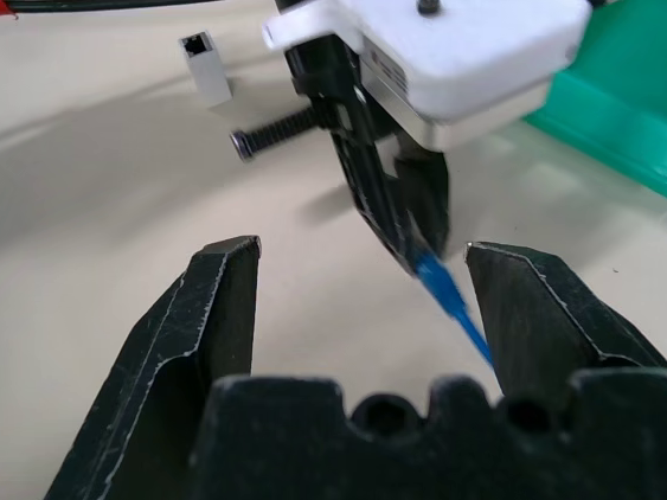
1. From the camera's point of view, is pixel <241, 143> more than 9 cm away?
yep
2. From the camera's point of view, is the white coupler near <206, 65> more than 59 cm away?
nope
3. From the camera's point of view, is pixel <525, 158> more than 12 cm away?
yep
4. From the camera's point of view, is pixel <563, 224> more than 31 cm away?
nope
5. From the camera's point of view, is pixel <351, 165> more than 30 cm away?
nope
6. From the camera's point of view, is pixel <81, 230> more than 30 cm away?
nope
